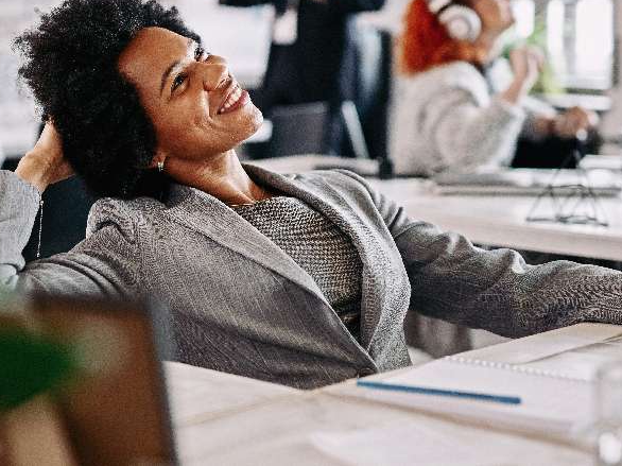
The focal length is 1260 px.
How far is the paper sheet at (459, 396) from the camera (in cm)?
125.0
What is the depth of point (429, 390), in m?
1.242
